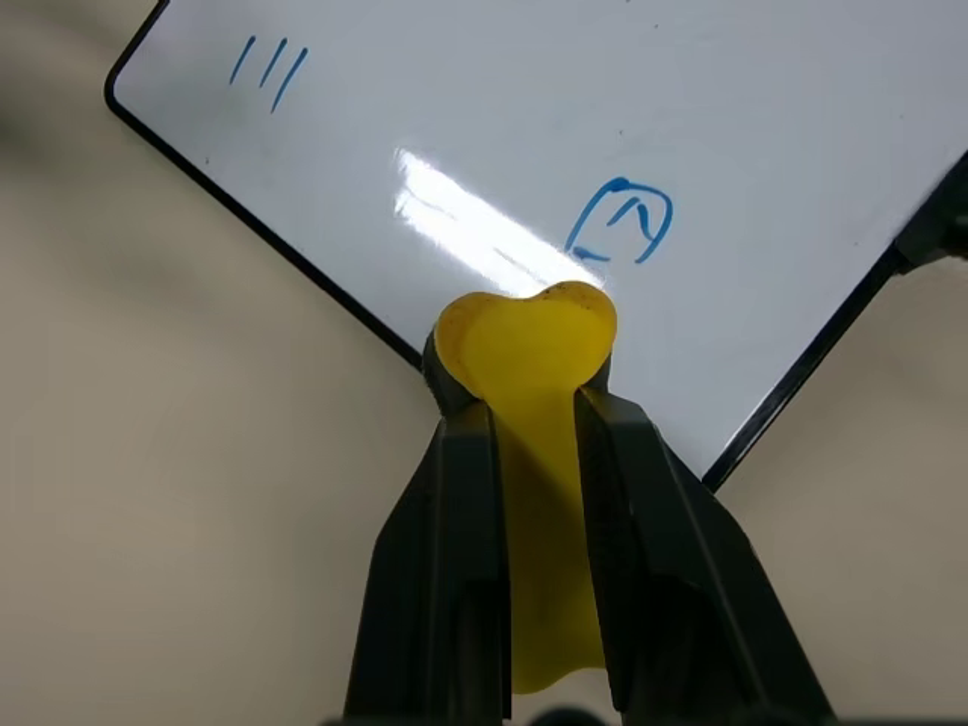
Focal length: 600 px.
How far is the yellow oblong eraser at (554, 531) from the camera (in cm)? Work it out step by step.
Real size ~ 6.1 cm
Endpoints: (521, 299), (574, 670)
Size in pixels = sqrt((574 - 521)**2 + (670 - 299)**2) = 375 px
Depth = focal length * real size / size in pixels = 600 * 6.1 / 375 = 9.8 cm
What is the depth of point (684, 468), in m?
0.07
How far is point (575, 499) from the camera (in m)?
0.09
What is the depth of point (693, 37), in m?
0.19
